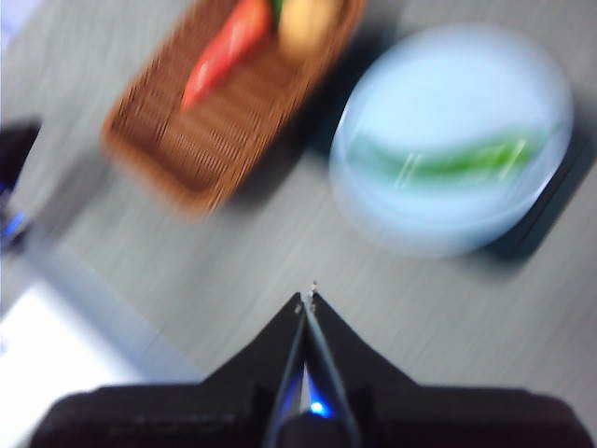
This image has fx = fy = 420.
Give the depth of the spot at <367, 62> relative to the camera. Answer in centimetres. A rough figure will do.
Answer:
47 cm
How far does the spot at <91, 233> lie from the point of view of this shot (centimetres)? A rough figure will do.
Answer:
52 cm
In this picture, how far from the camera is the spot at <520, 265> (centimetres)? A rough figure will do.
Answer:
36 cm
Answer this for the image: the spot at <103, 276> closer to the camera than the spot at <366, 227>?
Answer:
No
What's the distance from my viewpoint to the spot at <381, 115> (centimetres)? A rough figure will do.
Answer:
44 cm
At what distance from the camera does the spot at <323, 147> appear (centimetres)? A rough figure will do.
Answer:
46 cm
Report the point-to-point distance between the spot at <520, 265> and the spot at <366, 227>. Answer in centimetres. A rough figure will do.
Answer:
14 cm
